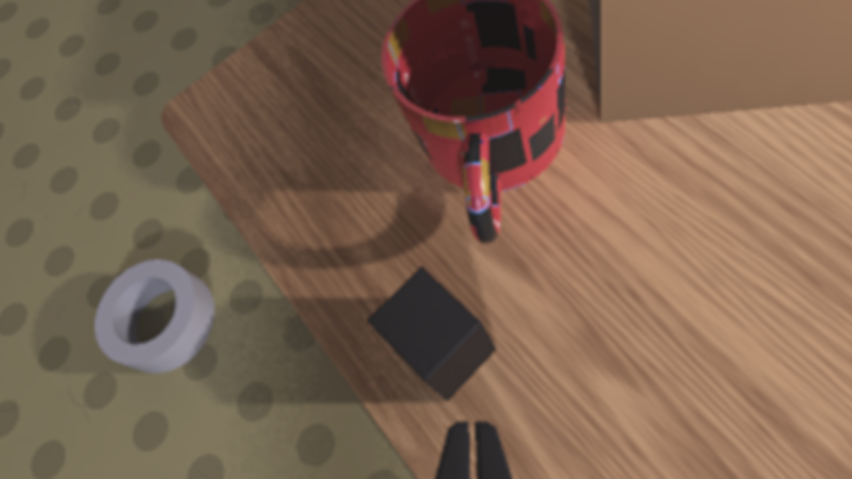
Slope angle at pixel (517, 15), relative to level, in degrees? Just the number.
89
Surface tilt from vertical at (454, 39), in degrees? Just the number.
2
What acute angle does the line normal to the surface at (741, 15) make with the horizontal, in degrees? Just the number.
0
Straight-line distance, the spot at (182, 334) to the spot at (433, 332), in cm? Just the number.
12.4
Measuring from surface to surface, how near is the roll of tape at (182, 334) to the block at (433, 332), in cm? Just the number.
9.2
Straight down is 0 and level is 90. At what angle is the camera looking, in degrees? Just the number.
26
